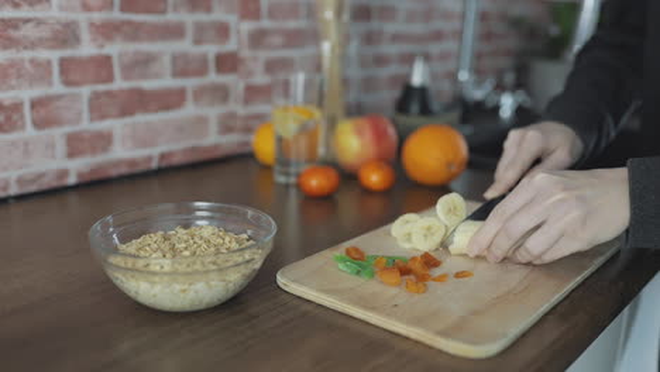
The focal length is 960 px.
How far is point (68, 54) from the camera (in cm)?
113.5
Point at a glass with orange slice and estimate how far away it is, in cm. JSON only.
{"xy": [296, 126], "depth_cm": 124.9}
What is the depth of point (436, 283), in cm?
91.4
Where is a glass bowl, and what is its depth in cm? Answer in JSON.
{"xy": [182, 269], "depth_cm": 83.5}
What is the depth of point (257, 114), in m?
1.410
